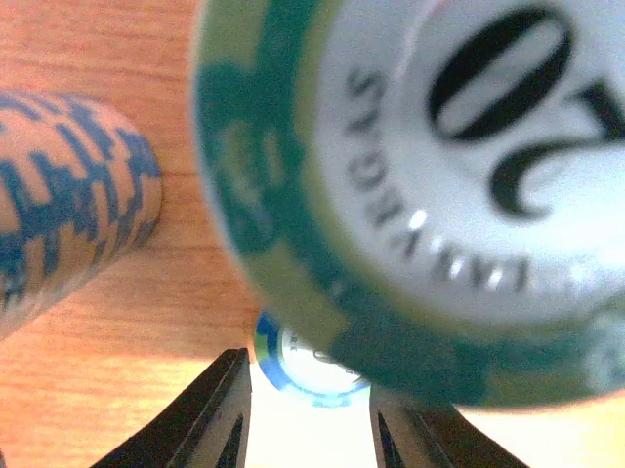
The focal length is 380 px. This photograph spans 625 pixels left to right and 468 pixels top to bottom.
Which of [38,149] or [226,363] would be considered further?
[226,363]

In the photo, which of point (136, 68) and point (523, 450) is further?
point (523, 450)

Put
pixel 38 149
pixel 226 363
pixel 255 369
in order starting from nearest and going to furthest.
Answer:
pixel 38 149, pixel 226 363, pixel 255 369

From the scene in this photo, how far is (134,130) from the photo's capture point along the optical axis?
84mm

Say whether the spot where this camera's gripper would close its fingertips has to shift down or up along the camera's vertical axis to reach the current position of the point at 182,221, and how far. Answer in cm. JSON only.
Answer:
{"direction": "up", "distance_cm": 3.8}

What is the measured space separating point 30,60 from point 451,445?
11.0cm

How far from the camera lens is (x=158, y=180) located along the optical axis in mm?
88

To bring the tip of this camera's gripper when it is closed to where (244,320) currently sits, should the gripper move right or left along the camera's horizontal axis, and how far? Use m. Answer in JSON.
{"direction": "left", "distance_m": 0.017}

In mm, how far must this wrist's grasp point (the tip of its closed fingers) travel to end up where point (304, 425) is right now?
24

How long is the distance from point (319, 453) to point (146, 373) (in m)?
0.055

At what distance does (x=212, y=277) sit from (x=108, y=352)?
0.036 meters

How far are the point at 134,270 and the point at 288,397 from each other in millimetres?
53

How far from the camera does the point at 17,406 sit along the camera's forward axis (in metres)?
0.106

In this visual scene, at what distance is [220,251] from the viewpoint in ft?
0.311

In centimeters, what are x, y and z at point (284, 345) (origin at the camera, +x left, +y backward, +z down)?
(0.6, -9.9, 2.8)

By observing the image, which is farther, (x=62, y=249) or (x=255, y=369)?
(x=255, y=369)

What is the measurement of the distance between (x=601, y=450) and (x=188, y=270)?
0.129 m

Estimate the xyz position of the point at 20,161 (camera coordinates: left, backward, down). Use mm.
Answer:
(37, -49, -10)

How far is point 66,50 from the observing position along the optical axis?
8.3 cm

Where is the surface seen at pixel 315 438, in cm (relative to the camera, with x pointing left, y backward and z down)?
(-0.2, -10.9, 5.8)

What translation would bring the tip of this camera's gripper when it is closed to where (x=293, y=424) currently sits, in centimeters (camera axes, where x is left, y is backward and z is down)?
(0.5, -1.3, 1.9)

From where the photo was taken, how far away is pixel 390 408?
0.074m

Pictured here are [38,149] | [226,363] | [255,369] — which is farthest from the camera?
[255,369]

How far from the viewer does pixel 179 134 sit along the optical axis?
87mm

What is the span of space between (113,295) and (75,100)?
4.8 cm

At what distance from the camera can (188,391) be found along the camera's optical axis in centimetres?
6.9

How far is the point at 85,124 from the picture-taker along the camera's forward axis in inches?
2.69
